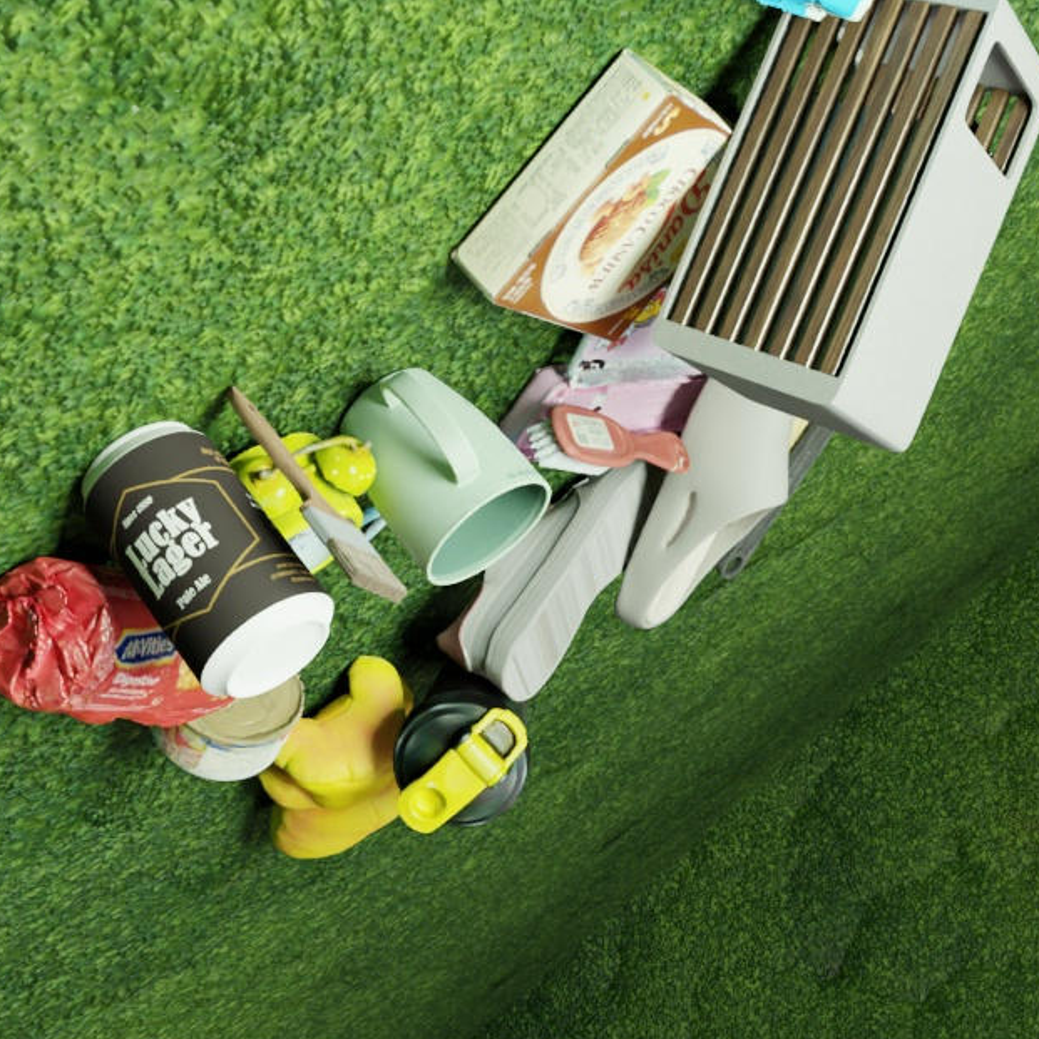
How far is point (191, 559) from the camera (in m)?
0.704
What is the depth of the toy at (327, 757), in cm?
117.4
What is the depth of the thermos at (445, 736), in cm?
113.8
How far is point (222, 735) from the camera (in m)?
0.911
